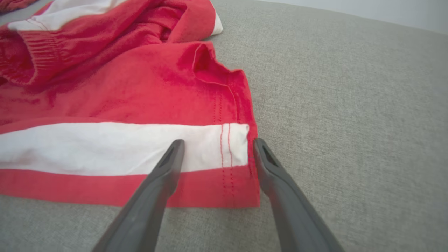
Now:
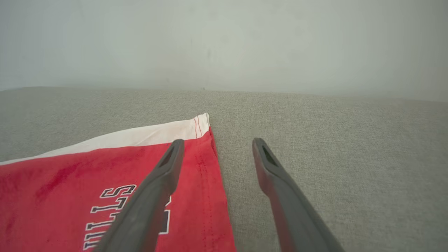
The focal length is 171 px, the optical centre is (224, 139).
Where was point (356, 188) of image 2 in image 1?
[366, 36]
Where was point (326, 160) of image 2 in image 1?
[348, 25]
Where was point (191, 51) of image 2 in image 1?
out of view
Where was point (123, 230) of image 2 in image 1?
on the gripper
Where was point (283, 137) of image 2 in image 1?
[319, 15]
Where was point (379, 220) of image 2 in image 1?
[377, 46]
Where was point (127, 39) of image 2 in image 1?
out of view
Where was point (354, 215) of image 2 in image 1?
[363, 42]
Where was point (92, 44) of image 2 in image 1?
out of view
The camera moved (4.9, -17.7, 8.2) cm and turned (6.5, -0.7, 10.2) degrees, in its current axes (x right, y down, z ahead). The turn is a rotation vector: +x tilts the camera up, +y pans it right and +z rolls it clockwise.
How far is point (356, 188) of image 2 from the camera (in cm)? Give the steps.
Same point in image 1: (366, 36)
Lens distortion: too large to triangulate
Depth ≈ 13.7 cm
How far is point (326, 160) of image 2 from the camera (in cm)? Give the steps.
Same point in image 1: (348, 25)
Lens distortion: too large to triangulate
Depth ≈ 15.8 cm
